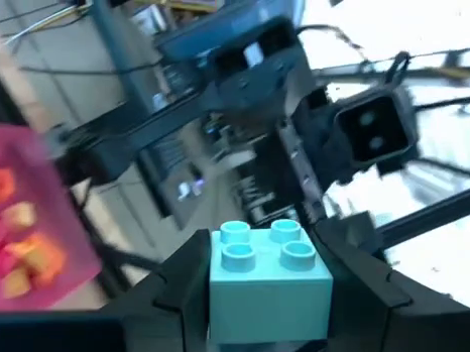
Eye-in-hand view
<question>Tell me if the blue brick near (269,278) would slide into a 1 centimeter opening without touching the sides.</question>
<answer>no</answer>
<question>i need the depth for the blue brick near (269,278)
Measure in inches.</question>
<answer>3.2 inches</answer>
